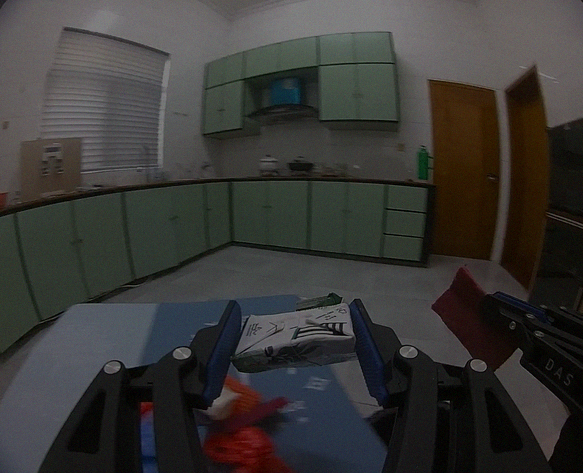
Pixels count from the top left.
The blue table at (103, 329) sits 37 cm from the camera.
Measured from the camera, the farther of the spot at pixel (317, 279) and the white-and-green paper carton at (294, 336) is the spot at pixel (317, 279).
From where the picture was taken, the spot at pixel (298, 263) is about 226 cm away.
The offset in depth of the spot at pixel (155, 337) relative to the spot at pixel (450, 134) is -173 cm.
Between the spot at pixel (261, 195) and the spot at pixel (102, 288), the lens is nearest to the spot at pixel (102, 288).
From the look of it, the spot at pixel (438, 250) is 242 cm from the camera.
